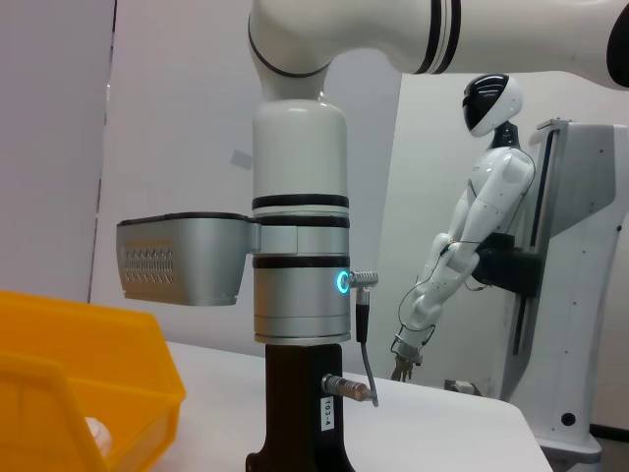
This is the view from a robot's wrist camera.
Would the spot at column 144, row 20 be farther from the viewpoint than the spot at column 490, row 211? no
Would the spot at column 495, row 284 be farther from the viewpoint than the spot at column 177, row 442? yes
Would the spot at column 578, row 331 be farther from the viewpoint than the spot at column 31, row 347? yes
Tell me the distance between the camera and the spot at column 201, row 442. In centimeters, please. The camera is 55 centimetres from the spot at column 201, row 442.
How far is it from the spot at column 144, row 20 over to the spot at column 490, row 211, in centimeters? That's roughly 133 centimetres.
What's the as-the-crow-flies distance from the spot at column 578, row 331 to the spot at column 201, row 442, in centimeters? Best guess: 172 centimetres.
